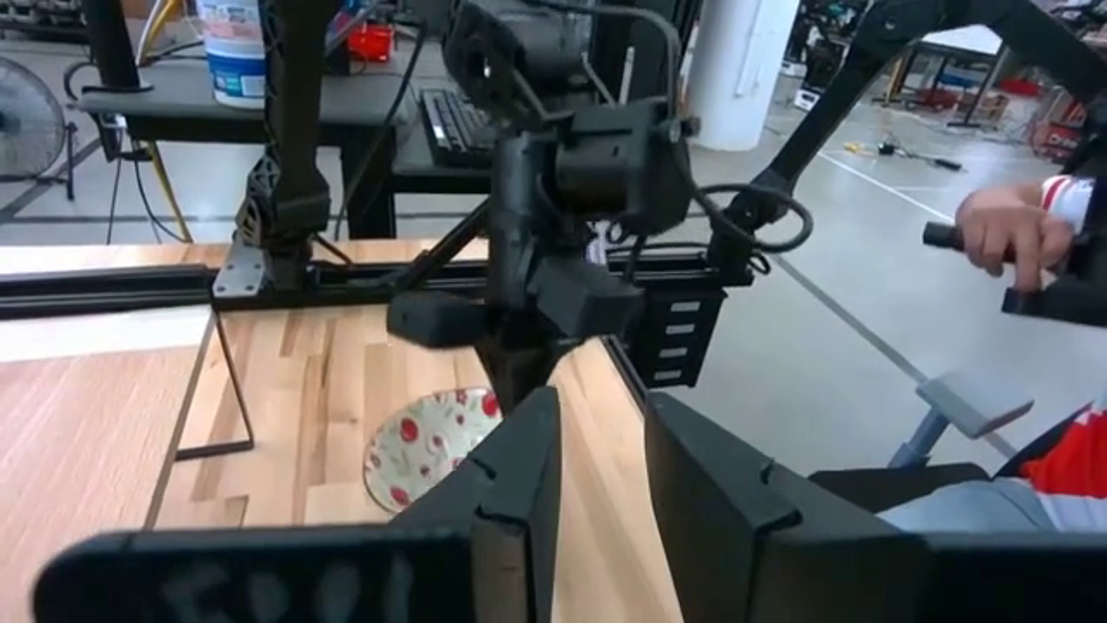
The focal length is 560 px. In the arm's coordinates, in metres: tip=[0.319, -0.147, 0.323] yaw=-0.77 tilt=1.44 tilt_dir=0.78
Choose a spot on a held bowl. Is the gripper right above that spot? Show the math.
Held bowl: at (433, 454)
Where the gripper would land: below the picture
Gap right in the picture ≈ -0.082 m
Gap up in the picture ≈ 0.293 m
Picture right, in the arm's axes = (cos(yaw), sin(yaw)) = (cos(-0.77), sin(-0.77)) = (0.718, -0.696)
Picture up, in the arm's axes = (-sin(yaw), cos(yaw)) = (0.696, 0.718)
Move = gap right × picture right + gap up × picture up = -0.082 × (0.718, -0.696) + 0.293 × (0.696, 0.718) = (0.145, 0.267) m
Target = tip + move = (0.319, -0.147) + (0.145, 0.267) = (0.464, 0.120) m
Distance to move = √(0.145² + 0.267²) = 0.304 m
Lined up (within 0.02 m)? 0.304 ≥ 0.02, so no
